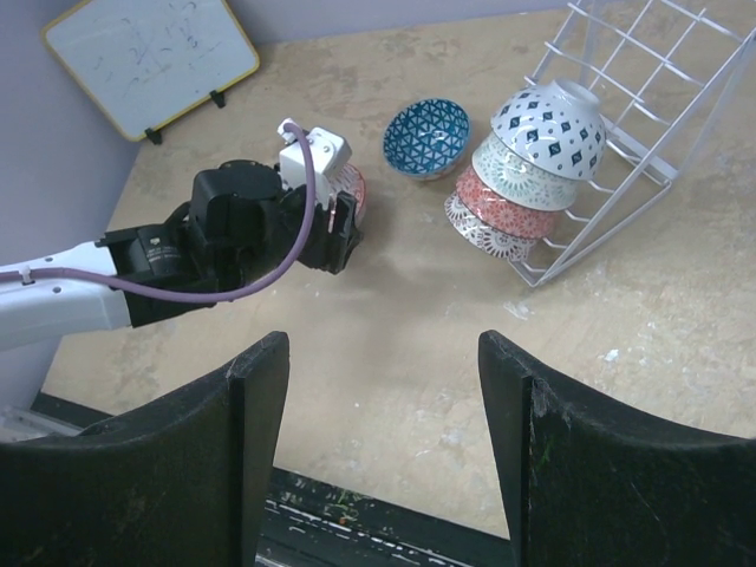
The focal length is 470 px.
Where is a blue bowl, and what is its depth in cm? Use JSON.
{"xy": [427, 138], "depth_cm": 64.5}
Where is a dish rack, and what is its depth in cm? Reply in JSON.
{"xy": [534, 277], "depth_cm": 54.5}
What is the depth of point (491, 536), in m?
0.476
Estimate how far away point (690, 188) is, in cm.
51.7
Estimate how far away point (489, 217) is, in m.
0.460
